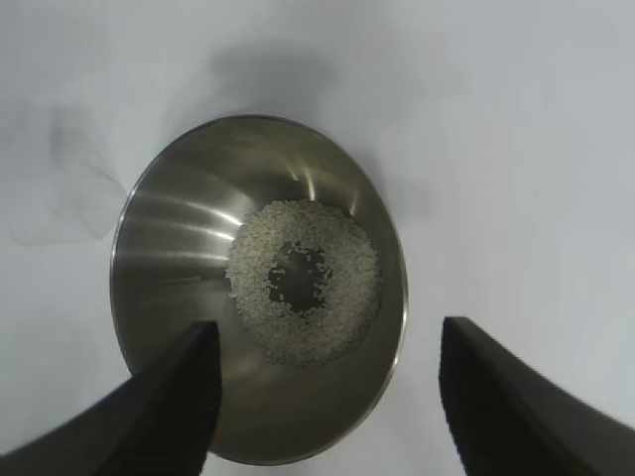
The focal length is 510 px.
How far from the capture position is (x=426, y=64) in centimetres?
36.2

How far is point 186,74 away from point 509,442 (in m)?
0.407

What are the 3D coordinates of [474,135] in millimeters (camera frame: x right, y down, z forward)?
(104, -62, 346)

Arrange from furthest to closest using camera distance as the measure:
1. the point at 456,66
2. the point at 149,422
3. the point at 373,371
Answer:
the point at 456,66 → the point at 373,371 → the point at 149,422

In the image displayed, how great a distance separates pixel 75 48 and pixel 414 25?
30.9 cm

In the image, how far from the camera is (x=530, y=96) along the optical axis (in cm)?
33.7

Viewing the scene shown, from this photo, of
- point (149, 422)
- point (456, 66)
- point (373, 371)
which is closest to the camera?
point (149, 422)

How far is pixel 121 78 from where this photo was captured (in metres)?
0.450

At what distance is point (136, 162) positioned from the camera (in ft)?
1.432

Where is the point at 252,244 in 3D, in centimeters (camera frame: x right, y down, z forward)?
(-5.2, 1.4, 38.4)

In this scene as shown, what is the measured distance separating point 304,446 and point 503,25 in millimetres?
298

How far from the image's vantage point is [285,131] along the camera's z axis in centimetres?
30.9

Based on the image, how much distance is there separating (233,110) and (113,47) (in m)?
0.140

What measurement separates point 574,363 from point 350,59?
10.09 inches

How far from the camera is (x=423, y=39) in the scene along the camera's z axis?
1.195 ft

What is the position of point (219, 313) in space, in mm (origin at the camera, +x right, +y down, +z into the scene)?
(-75, 65, 377)

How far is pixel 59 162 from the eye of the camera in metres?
0.465

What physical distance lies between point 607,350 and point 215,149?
10.74 inches

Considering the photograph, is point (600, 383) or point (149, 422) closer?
point (149, 422)

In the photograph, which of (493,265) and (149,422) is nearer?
(149,422)

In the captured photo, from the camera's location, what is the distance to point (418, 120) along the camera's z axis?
1.180ft

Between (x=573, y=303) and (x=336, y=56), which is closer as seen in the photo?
(x=573, y=303)

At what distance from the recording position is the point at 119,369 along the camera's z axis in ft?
1.392
